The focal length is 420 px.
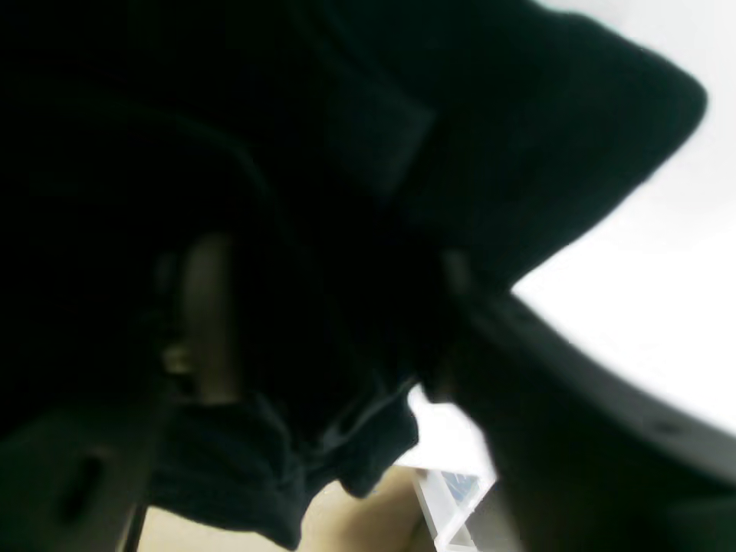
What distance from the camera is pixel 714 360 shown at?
22.3 cm

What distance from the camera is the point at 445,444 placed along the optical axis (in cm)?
20.3

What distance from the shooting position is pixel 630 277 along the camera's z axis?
191mm

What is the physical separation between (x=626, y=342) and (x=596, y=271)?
0.148ft

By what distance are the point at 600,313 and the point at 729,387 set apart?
0.100 metres

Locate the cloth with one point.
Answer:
(370, 154)

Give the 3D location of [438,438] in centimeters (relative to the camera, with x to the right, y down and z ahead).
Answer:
(3.2, 7.6, 20.1)

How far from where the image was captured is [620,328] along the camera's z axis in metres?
0.202

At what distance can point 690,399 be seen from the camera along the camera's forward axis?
23.2 centimetres

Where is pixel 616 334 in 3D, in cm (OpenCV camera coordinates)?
(11.1, 2.7, 20.3)

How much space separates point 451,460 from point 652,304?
0.115 meters

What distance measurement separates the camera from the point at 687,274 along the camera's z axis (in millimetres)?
196

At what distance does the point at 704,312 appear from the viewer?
208 mm

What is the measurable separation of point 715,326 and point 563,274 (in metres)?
0.090

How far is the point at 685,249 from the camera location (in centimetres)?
19.1
